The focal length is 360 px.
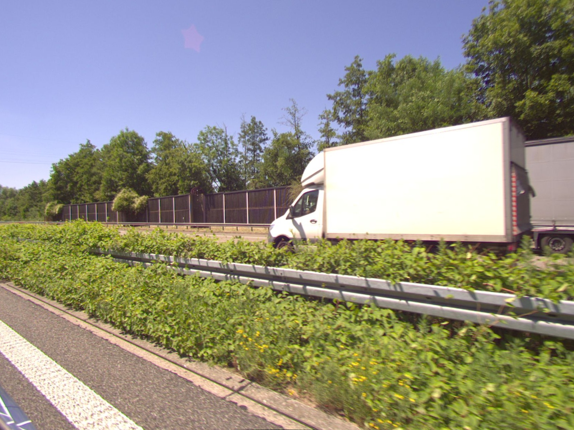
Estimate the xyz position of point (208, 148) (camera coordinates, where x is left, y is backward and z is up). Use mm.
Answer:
(9518, -42976, 7789)

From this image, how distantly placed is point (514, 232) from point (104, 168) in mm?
66290

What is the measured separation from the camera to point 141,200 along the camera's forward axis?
47.2 m

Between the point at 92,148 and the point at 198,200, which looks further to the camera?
the point at 92,148

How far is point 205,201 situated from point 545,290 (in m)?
38.6

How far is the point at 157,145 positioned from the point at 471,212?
52.5 meters

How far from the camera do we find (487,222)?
23.3 ft

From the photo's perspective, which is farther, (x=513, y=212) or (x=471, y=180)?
(x=471, y=180)

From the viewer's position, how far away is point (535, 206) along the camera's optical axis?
6.61 m

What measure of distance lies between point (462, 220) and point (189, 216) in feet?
114

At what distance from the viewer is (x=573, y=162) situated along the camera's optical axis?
20.6ft

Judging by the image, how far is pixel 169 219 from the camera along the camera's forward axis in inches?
1683

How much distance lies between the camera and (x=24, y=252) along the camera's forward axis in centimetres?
1032

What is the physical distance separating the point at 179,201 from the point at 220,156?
6.96 meters

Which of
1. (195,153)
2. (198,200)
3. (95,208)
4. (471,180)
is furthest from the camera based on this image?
(95,208)

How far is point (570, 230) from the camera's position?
6.30 meters

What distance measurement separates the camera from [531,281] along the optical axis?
329cm

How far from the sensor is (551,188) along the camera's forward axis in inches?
254

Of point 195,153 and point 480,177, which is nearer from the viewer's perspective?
point 480,177

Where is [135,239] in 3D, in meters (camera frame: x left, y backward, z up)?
(3.30, -7.68, -0.51)

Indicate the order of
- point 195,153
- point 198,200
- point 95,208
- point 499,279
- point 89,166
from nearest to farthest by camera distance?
point 499,279
point 198,200
point 195,153
point 95,208
point 89,166

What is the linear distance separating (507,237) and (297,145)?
89.6ft

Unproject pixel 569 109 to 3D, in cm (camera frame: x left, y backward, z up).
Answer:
(-486, -630, 177)
